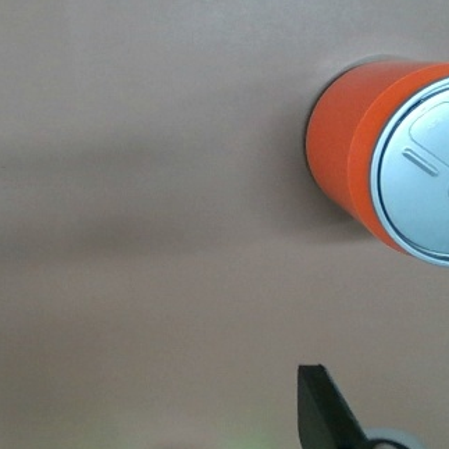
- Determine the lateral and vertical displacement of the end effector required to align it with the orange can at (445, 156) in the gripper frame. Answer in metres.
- right: 0.232 metres / up: 0.046 metres
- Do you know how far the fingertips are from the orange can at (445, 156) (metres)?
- 0.363 metres
